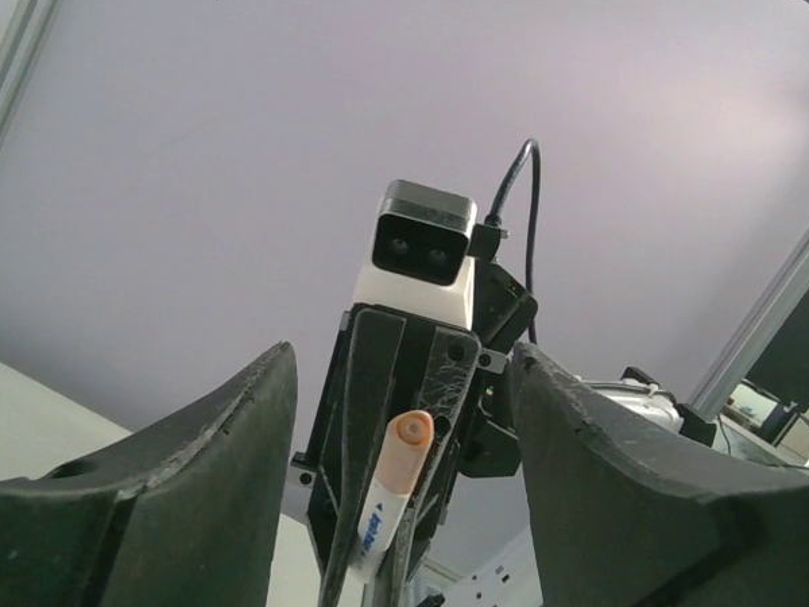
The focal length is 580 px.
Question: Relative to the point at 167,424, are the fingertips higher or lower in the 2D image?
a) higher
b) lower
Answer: a)

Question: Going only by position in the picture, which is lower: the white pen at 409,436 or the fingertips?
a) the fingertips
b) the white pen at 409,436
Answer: b)

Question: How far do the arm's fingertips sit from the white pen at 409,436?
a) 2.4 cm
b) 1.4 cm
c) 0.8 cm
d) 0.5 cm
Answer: a)

